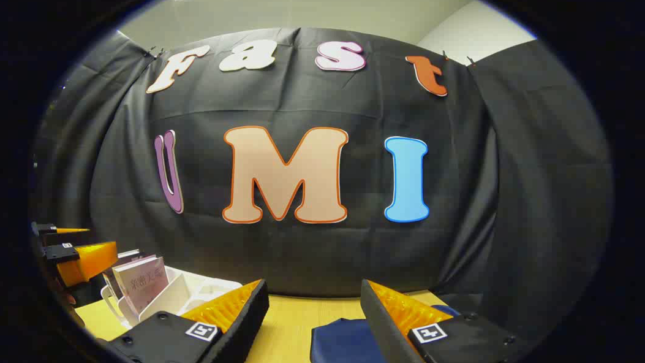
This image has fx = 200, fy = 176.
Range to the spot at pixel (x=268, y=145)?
53.1 cm.
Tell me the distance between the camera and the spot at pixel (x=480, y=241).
56.5 cm.
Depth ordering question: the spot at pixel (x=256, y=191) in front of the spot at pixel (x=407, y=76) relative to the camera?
Yes.
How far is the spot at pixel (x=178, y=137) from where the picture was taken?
50.7 cm.
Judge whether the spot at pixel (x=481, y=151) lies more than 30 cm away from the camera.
Yes.
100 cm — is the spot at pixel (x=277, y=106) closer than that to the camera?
Yes.
